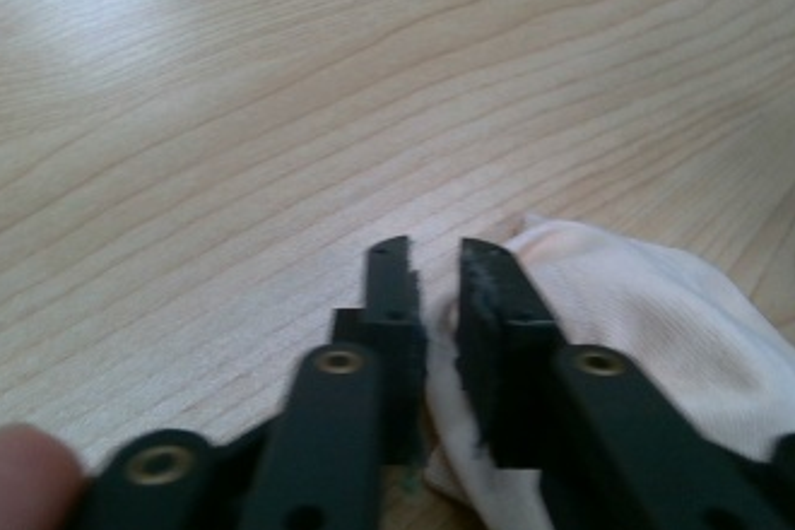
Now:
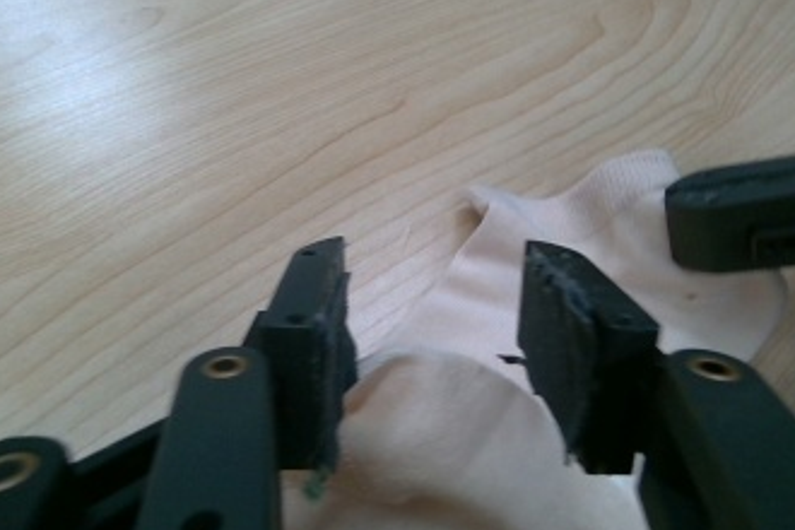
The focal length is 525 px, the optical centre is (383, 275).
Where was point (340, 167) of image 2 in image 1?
[413, 56]
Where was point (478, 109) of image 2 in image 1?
[565, 14]
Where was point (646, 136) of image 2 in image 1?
[745, 67]
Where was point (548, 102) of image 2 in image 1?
[641, 16]
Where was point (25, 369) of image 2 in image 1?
[52, 235]
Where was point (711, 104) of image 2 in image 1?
out of view
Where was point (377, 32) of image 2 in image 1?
out of view
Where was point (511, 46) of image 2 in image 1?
out of view
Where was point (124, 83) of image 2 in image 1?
out of view
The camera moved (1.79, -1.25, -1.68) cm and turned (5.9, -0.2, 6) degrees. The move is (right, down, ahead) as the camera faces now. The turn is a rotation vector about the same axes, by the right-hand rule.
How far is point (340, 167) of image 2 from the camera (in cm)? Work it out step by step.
Same point in image 1: (413, 56)
Lens distortion: small
Corrected for the turn = (413, 56) rotated by (-5.9, 0.2, -6) degrees = (394, 115)
Disparity in x = 394 - 340 = 54 px
Pixels from centre = 394 - 383 = 11 px
Depth = (focal length * move right - pixels from centre * move ahead) / disparity = (525 * 1.79 - 11 * (-1.68)) / 54 = (939.75 - (-18.48)) / 54 = 958.23 / 54 = 17.7 cm
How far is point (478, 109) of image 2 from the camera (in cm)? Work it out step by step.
Same point in image 1: (565, 14)
Lens distortion: small
Corrected for the turn = (565, 14) rotated by (-5.9, 0.2, -6) degrees = (534, 61)
Disparity in x = 534 - 478 = 56 px
Pixels from centre = 534 - 383 = 151 px
Depth = (focal length * move right - pixels from centre * move ahead) / disparity = (525 * 1.79 - 151 * (-1.68)) / 56 = (939.75 - (-253.68)) / 56 = 1193.43 / 56 = 21.3 cm
